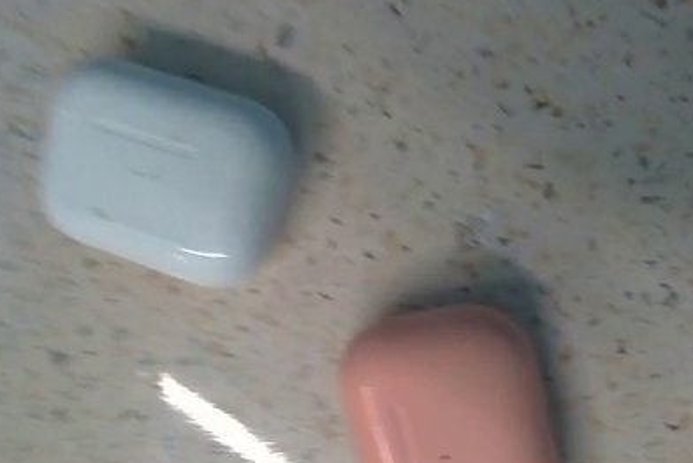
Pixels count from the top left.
Operator: Someone directly in front of the camera, looking back at it, wants to face the white case at pixel (167, 173). Should they turn left or right?
1: right
2: left
Robot: 1: right
Operator: If the image centre were the origin and the x-axis pointed right, would the white case at pixel (167, 173)'s x value be positive or negative?
1: negative
2: positive
Robot: 1: negative
